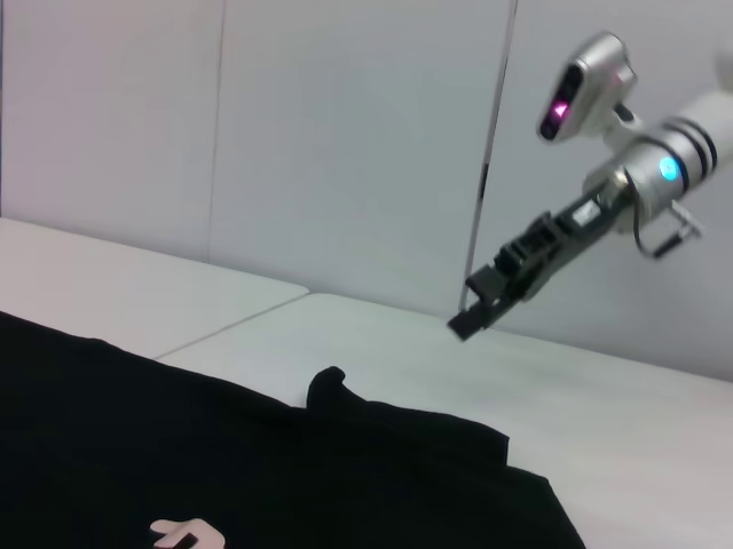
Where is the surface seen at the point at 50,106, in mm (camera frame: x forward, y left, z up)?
(1027, 448, 251)

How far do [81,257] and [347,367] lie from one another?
456 mm

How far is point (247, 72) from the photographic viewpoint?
0.918m

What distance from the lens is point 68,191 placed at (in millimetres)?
1049

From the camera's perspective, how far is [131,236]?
1.030 m

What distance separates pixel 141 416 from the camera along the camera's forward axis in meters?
0.509

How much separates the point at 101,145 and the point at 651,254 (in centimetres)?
75.2

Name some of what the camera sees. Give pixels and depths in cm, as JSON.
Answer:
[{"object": "shirt", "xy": [230, 459], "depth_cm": 46.2}, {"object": "pale wall", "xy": [345, 150], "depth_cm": 89.6}]

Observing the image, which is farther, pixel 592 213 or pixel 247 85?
pixel 247 85

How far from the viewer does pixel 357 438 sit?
0.503m

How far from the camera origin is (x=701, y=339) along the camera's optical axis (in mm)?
801

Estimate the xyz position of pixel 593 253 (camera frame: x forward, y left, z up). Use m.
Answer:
(0.822, -0.275, 0.030)

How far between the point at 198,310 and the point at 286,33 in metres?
0.375

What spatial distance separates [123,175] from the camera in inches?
39.86

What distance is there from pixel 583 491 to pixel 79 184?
0.841 meters

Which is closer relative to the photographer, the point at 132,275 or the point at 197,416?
the point at 197,416

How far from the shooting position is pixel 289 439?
494 mm

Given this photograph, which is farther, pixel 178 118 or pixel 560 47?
pixel 178 118
